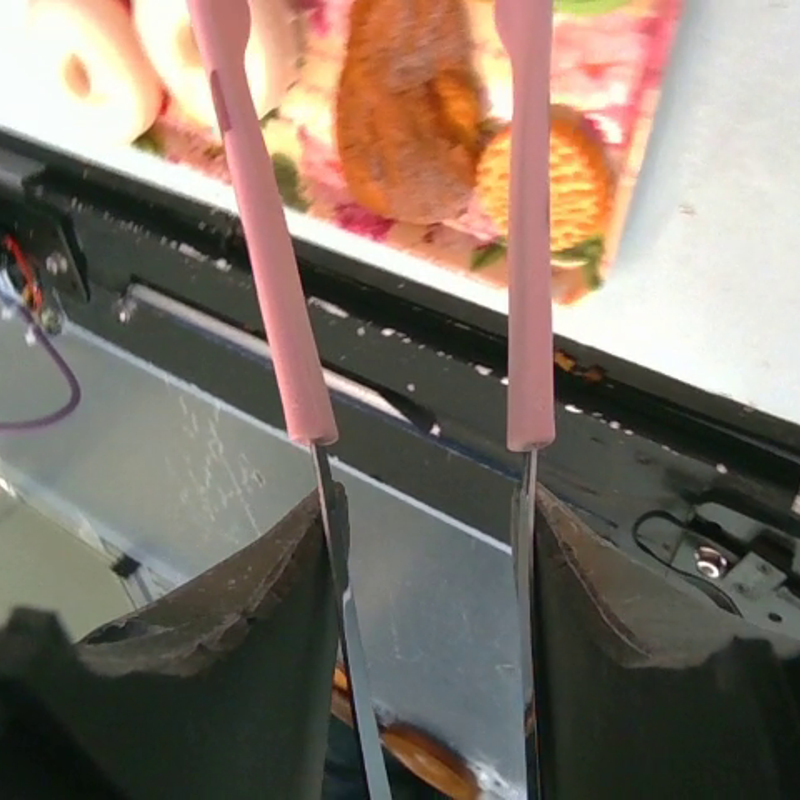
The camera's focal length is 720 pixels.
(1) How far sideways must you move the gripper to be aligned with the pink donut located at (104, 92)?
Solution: left: 5.6 inches
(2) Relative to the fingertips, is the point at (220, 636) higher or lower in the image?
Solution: lower
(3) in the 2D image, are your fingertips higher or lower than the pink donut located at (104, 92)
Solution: lower
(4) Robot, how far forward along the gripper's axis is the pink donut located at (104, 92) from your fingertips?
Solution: about 8.8 inches
